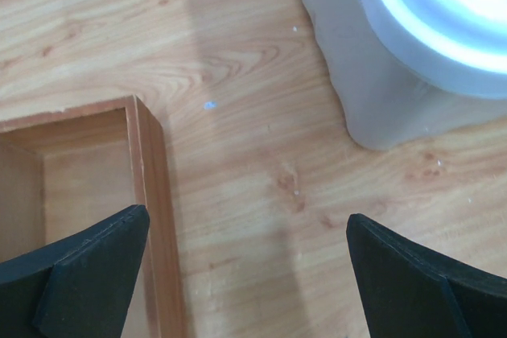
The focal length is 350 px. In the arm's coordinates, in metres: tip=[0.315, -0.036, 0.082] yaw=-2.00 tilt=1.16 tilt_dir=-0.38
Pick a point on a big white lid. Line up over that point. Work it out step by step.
Big white lid: pixel (484, 34)
Where the gripper would land: (259, 236)
Offset right in the picture: about 0.061 m
Offset up in the picture: about 0.029 m
Picture right, in the arm's axes = (cos(yaw), sin(yaw)) = (cos(-2.00), sin(-2.00)) = (-0.416, -0.909)
Picture up, in the arm's axes = (-sin(yaw), cos(yaw)) = (0.909, -0.416)
Move = offset right * picture right + offset up * picture up = 0.061 * (-0.416, -0.909) + 0.029 * (0.909, -0.416) = (0.001, -0.068) m
New position = tip + move = (0.315, -0.036) + (0.001, -0.068) = (0.316, -0.104) m
Distance to move = sqrt(0.001^2 + (-0.068)^2) = 0.068 m
Lined up before moving (within 0.02 m)? 0.068 >= 0.02, so no
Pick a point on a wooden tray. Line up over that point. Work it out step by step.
Wooden tray: pixel (18, 181)
Where the gripper would land: (259, 236)
Offset right in the picture: about -0.145 m
Offset up in the picture: about 0.027 m
Picture right, in the arm's axes = (cos(yaw), sin(yaw)) = (cos(-2.00), sin(-2.00)) = (-0.416, -0.909)
Picture up, in the arm's axes = (-sin(yaw), cos(yaw)) = (0.909, -0.416)
Move = offset right * picture right + offset up * picture up = -0.145 * (-0.416, -0.909) + 0.027 * (0.909, -0.416) = (0.085, 0.121) m
New position = tip + move = (0.315, -0.036) + (0.085, 0.121) = (0.400, 0.085) m
Distance to move = sqrt(0.085^2 + 0.121^2) = 0.148 m
Lined up before moving (within 0.02 m)? 0.148 >= 0.02, so no
